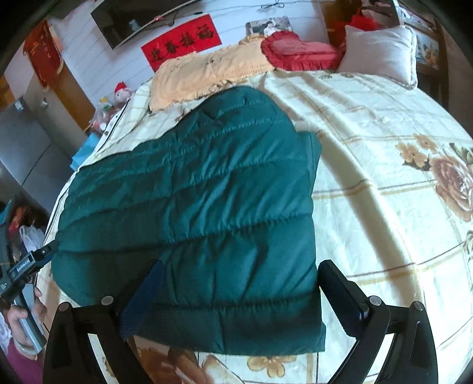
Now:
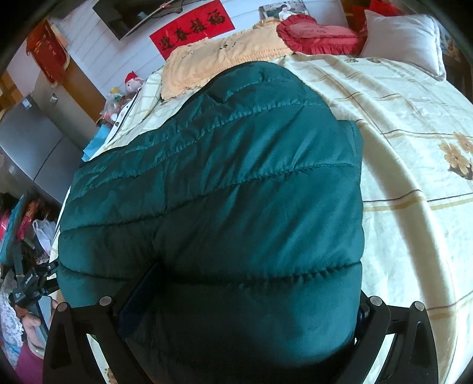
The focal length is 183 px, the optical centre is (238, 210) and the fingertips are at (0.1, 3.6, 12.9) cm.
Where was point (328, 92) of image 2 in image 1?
[300, 107]
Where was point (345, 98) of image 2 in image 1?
[314, 112]
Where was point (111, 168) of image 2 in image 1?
[119, 168]
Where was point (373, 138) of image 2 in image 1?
[332, 144]
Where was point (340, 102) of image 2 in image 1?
[309, 116]
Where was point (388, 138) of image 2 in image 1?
[347, 143]
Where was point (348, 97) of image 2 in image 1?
[317, 111]
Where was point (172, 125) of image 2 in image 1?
[173, 136]
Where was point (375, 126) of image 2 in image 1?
[337, 134]
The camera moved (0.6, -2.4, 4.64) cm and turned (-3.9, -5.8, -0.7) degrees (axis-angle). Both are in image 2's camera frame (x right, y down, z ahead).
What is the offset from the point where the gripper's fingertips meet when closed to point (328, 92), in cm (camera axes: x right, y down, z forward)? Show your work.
In image 1: (300, 107)
Lens distortion: too large to triangulate
Depth by eye ≈ 21.0 cm
Right of the camera ≈ 13.8 cm
Down from the camera ≈ -18.0 cm
From the fingertips = (right, down, depth) - fingertips = (13.8, -18.0, 21.0) - (0.1, 3.6, 12.9) = (13.7, -21.6, 8.1) cm
Between the fingers? no
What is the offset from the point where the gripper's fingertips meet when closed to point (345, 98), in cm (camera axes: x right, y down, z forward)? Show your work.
In image 1: (314, 112)
Lens distortion: too large to triangulate
Depth by eye ≈ 19.3 cm
Right of the camera ≈ 15.5 cm
Down from the camera ≈ -16.1 cm
From the fingertips = (right, down, depth) - fingertips = (15.5, -16.1, 19.3) - (0.1, 3.6, 12.9) = (15.4, -19.7, 6.4) cm
Between the fingers? no
